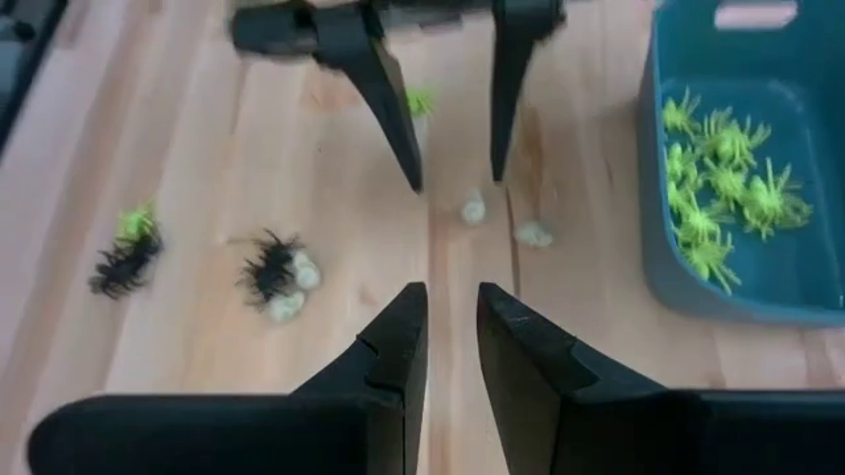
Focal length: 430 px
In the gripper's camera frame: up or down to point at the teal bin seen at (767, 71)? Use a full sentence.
Going by the hand-eye camera, the hand must shift toward the teal bin up.
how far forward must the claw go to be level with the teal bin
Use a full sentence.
Projected onto the approach axis, the distance from the fingertips to the teal bin comes to 14.3 centimeters.
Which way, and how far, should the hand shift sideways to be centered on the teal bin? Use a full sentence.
The TCP must translate sideways to align with the teal bin, by 17.2 centimeters right.
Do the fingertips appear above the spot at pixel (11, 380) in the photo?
Yes.
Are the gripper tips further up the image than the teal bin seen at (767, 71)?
No.
